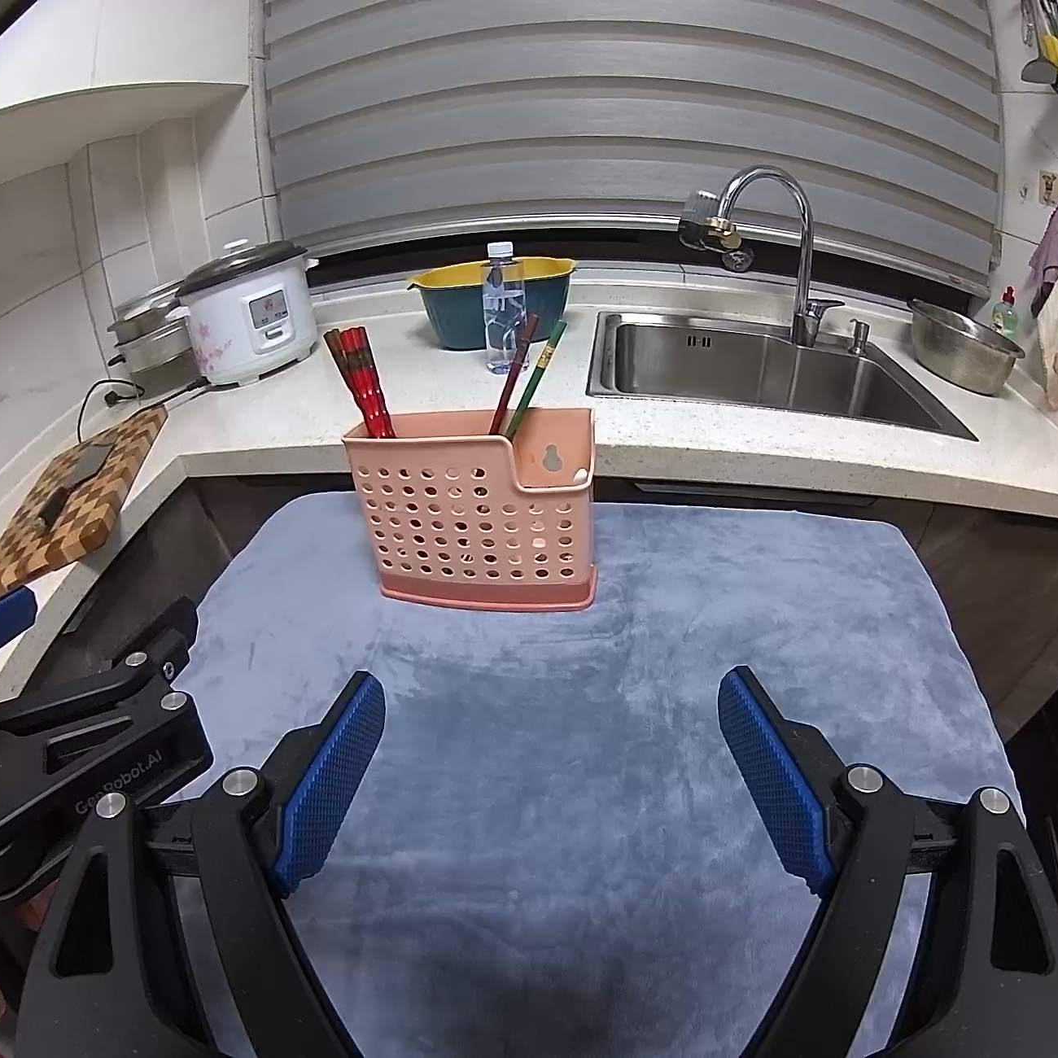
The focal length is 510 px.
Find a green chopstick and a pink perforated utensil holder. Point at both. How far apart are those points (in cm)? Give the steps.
Green chopstick: pixel (523, 405), depth ~ 35.7 cm
Pink perforated utensil holder: pixel (474, 519), depth ~ 35.7 cm
Gap across the image ~ 9.0 cm
Depth gap = 35.7 - 35.7 = 0.0 cm
Straight-line distance = sqrt(gap across the image**2 + depth gap**2) = sqrt(9.0**2 + 0.0**2) = 9.0 cm
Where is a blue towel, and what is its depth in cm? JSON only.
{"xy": [555, 872], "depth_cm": 23.4}
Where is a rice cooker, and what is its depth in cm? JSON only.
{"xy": [247, 303], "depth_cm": 63.8}
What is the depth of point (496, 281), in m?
0.575
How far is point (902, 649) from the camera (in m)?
0.326
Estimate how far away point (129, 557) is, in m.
0.483
